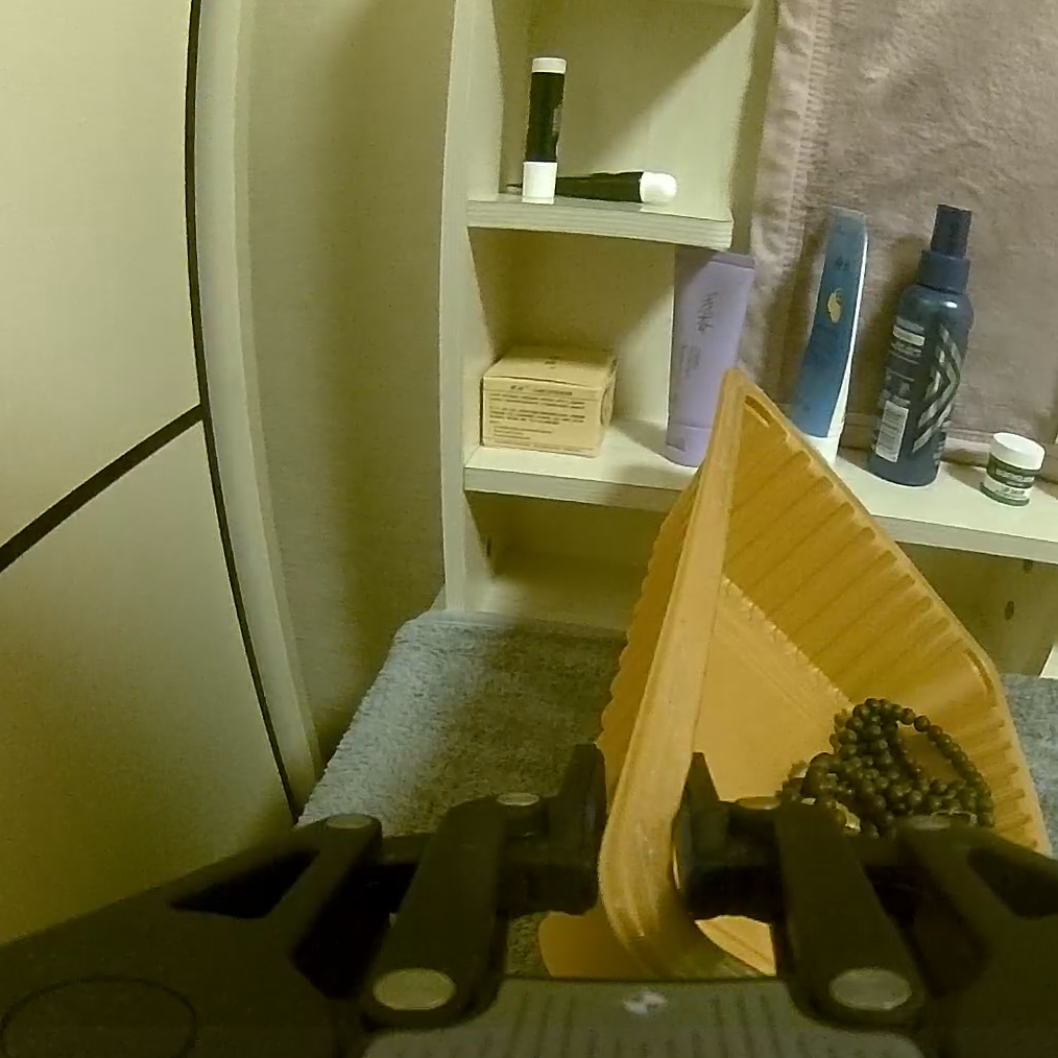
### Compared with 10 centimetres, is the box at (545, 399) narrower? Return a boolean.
true

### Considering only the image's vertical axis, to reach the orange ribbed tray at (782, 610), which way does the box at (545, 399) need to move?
down

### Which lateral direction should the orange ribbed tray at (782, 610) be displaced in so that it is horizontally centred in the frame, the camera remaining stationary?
left

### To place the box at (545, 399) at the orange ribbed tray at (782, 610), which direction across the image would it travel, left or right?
right

